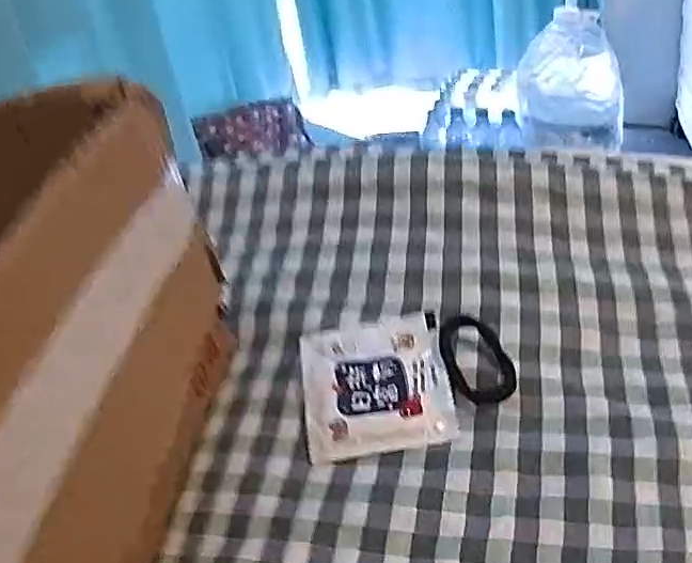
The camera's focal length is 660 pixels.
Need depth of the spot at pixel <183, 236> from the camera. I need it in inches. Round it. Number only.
10
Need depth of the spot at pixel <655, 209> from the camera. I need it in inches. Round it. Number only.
12
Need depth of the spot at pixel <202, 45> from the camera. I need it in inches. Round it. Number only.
61
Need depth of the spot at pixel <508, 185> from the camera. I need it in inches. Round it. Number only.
13
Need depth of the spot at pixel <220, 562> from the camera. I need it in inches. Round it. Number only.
9
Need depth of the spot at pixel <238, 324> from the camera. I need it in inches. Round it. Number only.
13
